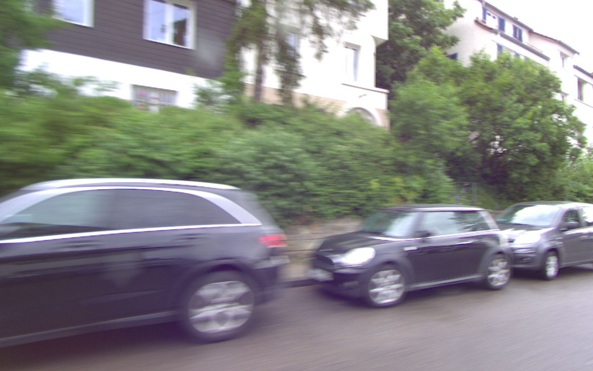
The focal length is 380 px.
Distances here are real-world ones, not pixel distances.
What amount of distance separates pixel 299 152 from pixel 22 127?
488 centimetres

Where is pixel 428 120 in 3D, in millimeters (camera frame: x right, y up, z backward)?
(3656, 1745, -10343)

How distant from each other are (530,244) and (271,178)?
5330mm

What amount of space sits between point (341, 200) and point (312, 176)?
996 millimetres

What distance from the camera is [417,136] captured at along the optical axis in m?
10.1

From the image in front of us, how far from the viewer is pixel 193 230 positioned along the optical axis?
3.86 m

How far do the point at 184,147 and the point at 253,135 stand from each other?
6.80ft

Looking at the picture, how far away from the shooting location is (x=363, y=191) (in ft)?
31.4

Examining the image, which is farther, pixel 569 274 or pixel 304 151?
pixel 304 151

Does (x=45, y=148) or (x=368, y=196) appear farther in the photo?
(x=368, y=196)

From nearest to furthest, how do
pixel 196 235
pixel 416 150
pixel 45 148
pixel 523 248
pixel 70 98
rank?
pixel 196 235 < pixel 45 148 < pixel 523 248 < pixel 70 98 < pixel 416 150

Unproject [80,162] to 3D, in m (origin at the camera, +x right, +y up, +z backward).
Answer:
(-3.84, 0.39, -6.99)

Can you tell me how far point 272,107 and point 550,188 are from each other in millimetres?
11200

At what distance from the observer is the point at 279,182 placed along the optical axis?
26.7ft

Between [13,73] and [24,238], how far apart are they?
6.36 m

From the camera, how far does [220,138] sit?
331 inches

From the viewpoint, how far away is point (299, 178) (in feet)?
28.2

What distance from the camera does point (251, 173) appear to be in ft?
25.4

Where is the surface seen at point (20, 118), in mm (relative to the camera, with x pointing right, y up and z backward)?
(-5056, 1185, -7278)

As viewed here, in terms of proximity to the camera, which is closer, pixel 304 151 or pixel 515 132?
pixel 304 151

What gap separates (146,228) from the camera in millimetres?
3758

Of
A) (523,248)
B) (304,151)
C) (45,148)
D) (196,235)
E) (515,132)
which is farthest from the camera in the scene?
(515,132)

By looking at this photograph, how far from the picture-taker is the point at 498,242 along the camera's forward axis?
6.33m
